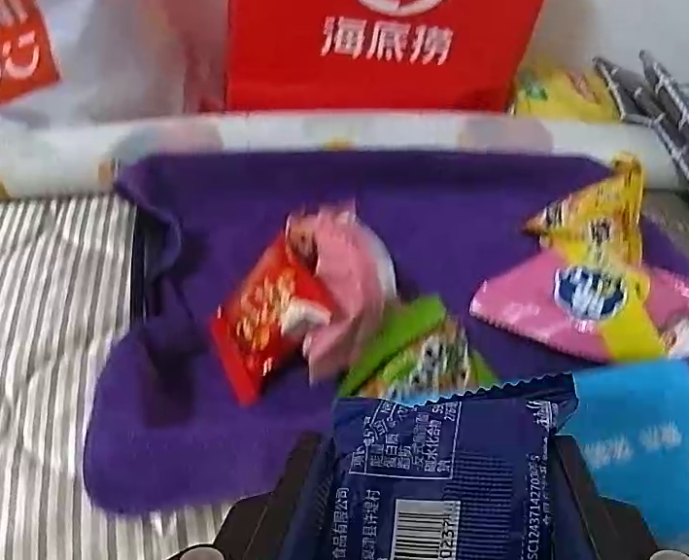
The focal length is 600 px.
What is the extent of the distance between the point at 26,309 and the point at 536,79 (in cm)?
45.4

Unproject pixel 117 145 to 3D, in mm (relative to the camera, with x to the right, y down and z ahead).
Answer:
(-148, -86, 360)

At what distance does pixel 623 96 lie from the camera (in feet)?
1.755

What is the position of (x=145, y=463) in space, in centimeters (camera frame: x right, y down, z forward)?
(-8.0, 7.1, 22.1)

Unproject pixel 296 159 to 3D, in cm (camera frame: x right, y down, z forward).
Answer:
(-3.2, -7.8, 38.6)

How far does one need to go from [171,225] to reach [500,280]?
0.603 feet

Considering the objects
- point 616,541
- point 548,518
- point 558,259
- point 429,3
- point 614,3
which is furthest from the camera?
point 614,3

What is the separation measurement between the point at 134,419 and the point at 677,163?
0.477m

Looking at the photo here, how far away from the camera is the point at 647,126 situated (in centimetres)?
49.5

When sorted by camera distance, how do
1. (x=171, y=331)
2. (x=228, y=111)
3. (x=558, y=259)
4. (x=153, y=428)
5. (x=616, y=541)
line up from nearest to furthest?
(x=616, y=541) < (x=153, y=428) < (x=171, y=331) < (x=558, y=259) < (x=228, y=111)

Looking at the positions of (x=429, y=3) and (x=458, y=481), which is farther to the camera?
(x=429, y=3)

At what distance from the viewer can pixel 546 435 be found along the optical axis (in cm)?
10.8

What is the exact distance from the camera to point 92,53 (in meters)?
0.343

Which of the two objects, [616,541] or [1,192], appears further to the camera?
[1,192]

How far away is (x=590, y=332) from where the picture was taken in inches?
11.28

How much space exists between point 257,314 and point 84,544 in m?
0.130

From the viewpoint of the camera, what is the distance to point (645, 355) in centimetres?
27.9

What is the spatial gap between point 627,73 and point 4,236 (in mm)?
582

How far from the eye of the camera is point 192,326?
305mm

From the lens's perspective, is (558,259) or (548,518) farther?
(558,259)

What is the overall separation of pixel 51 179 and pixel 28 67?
7.5 cm

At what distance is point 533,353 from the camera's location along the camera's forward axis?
32.0 cm

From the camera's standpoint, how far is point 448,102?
1.493 ft
